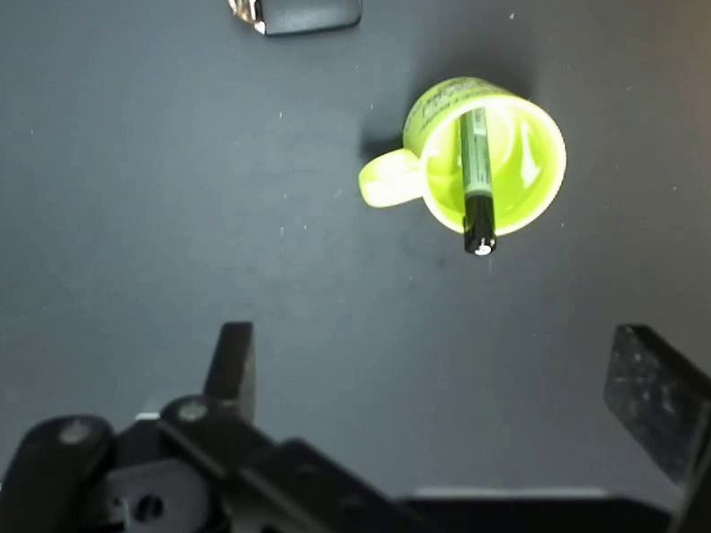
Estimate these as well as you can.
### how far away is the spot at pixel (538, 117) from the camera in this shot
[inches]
15 in

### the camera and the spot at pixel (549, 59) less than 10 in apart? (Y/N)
N

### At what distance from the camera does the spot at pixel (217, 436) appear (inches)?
4 in

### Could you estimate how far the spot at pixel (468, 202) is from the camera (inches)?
16 in

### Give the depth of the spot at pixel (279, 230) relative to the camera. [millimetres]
510 mm

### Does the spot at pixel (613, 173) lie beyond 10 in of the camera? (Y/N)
Y

